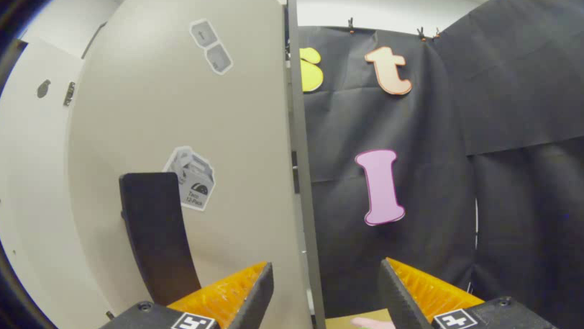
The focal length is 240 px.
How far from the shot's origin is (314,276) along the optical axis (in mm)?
285

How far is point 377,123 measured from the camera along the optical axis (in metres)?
0.840

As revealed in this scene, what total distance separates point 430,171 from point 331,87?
555mm

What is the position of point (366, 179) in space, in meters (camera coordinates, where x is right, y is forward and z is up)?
(0.270, 0.803, -0.061)

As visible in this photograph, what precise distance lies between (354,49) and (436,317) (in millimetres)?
1100

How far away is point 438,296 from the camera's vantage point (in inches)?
3.01

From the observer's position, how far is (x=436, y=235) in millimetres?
772

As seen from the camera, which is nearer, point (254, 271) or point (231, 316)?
point (231, 316)

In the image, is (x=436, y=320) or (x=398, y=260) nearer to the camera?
(x=436, y=320)

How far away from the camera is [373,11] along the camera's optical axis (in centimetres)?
92.6

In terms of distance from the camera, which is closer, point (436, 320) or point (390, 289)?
point (436, 320)

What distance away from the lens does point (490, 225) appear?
672 mm

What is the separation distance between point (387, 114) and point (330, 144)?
0.277 metres

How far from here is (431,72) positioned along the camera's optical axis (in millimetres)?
854

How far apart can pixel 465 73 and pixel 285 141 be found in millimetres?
976

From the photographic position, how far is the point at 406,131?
824mm

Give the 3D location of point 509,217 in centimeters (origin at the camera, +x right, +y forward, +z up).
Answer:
(85.0, 57.6, -22.9)

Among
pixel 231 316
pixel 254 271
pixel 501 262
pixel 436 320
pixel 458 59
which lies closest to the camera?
pixel 436 320

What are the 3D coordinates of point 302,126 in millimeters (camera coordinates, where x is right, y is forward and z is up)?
(13, 297, 57)

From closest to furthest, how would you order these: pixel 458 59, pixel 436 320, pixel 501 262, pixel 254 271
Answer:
pixel 436 320 → pixel 254 271 → pixel 501 262 → pixel 458 59

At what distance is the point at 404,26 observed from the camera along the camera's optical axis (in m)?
0.910

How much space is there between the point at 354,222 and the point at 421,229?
292mm

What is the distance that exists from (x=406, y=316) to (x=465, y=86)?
42.42 inches
